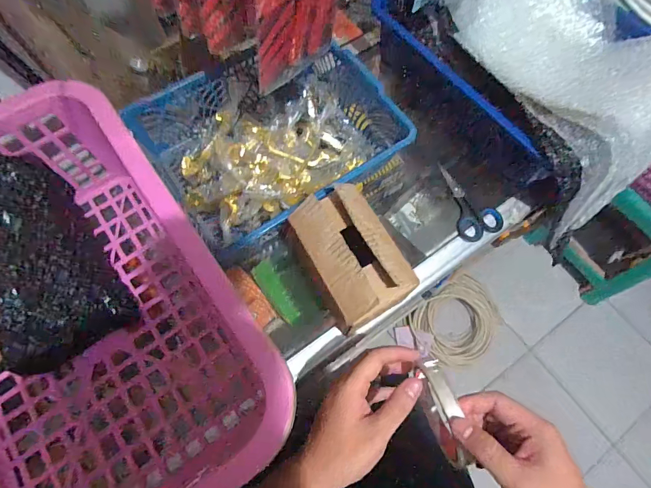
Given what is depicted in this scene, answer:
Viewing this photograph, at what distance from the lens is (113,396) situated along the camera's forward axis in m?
0.40

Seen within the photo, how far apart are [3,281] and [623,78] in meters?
0.67

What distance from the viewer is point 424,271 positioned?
1.550ft

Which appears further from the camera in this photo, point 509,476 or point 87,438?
point 87,438

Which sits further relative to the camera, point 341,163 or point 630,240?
point 630,240

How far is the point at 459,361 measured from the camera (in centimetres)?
134.2

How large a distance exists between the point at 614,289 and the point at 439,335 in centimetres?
66.8

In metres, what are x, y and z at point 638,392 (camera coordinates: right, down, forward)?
(1.169, 0.555, 1.373)

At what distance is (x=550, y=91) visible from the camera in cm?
43.7

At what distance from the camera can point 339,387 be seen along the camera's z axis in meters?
0.31

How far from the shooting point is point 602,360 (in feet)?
4.64

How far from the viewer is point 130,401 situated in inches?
15.55

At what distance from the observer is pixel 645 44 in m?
0.44

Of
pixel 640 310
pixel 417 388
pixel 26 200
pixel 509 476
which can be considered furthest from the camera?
pixel 640 310

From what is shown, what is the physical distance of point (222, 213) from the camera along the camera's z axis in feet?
1.38

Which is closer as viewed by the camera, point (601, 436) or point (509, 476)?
point (509, 476)

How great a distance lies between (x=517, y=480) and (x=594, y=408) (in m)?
1.49

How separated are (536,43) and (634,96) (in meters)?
0.17

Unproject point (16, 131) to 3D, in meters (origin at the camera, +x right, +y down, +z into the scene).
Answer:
(-0.315, -0.115, 0.374)

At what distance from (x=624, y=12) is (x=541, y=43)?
0.383 ft

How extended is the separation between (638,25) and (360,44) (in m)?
0.37

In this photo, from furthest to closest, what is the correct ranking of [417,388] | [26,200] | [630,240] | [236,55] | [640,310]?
[640,310] → [630,240] → [236,55] → [26,200] → [417,388]

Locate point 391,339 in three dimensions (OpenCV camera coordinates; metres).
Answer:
(0.246, 0.356, 1.374)
